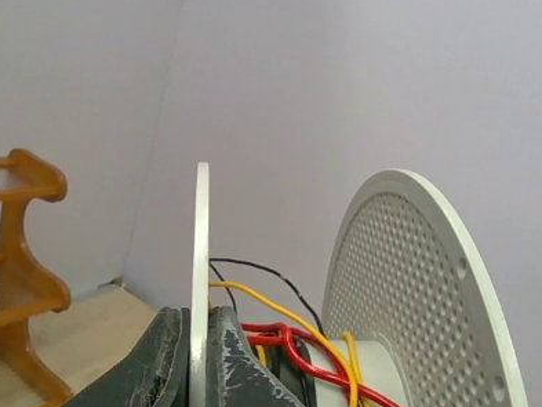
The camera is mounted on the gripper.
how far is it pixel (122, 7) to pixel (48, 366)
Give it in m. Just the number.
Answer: 0.532
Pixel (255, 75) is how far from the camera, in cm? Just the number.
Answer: 92.2
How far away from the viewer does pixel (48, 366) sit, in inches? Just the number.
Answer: 32.6
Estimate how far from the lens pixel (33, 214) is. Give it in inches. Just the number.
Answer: 34.6
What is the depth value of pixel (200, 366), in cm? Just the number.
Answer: 10.3
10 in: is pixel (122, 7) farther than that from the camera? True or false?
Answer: True.
